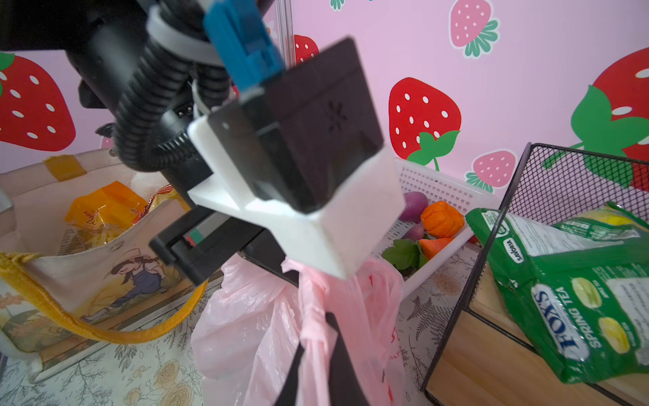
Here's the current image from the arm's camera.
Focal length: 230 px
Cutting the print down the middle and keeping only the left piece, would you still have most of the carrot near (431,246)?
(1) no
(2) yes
(1)
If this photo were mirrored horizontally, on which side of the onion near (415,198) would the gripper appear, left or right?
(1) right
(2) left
(1)
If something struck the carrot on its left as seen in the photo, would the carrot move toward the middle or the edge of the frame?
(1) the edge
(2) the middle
(1)
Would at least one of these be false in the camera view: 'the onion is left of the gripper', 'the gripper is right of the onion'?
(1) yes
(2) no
(1)
